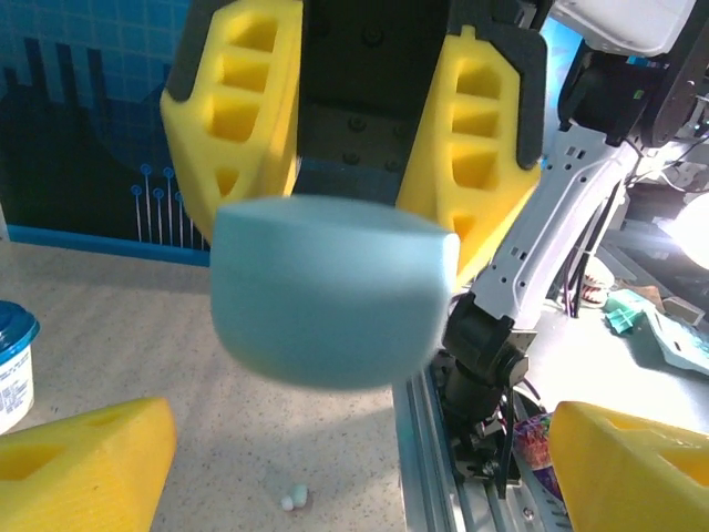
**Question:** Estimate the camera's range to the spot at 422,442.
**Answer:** 469 mm

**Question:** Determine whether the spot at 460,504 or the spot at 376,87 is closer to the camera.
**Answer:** the spot at 376,87

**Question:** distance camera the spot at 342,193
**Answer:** 718 mm

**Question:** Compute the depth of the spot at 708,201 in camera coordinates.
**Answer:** 659 mm

